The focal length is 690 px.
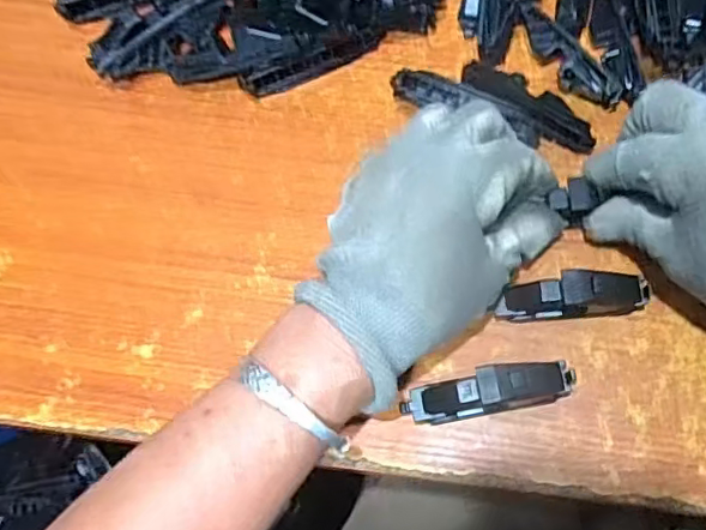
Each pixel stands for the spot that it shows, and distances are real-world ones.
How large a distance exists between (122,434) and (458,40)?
0.276 m

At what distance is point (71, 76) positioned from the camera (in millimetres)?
434

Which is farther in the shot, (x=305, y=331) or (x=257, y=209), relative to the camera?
(x=257, y=209)

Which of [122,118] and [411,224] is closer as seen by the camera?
[411,224]

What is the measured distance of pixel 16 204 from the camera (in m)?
0.405

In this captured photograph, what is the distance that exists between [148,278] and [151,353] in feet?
0.129

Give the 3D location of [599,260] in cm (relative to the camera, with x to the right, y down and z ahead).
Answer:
(12.7, -0.3, 34.0)

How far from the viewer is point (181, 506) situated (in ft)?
0.877

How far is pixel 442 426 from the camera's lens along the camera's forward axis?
32.4 centimetres

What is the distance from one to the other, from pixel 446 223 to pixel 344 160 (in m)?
0.117

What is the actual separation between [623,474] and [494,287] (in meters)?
0.107

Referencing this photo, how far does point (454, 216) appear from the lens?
287 millimetres

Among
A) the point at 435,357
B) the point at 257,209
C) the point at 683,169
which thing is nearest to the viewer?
the point at 683,169

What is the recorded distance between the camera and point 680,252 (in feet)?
0.930

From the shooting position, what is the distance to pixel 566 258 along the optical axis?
1.129 ft

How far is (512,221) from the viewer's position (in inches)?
12.83

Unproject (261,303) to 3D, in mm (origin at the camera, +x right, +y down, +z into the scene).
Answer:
(-44, 21, 366)

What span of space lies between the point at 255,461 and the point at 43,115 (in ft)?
0.835

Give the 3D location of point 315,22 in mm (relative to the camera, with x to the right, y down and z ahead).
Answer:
(-17, -128, 386)

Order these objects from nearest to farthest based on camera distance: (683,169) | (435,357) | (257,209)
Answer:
(683,169) < (435,357) < (257,209)

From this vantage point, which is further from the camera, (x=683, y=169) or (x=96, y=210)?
(x=96, y=210)

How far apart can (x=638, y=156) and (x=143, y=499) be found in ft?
0.813

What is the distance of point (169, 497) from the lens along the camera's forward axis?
0.883 ft
